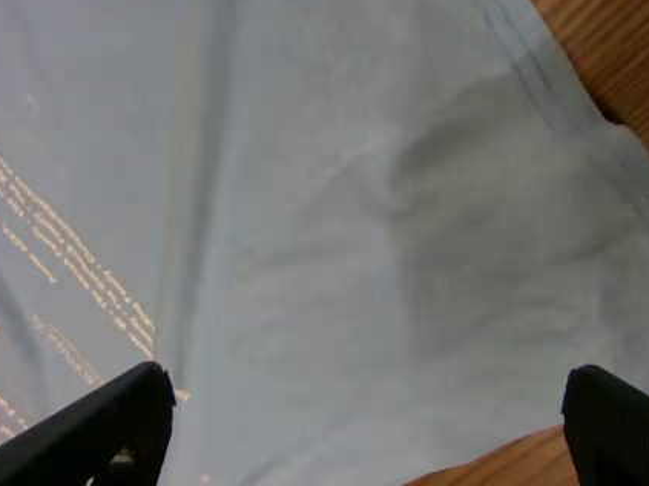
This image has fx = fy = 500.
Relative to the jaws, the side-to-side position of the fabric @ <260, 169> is 1.9 inches left.
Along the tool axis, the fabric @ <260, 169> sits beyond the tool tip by 5.4 inches.
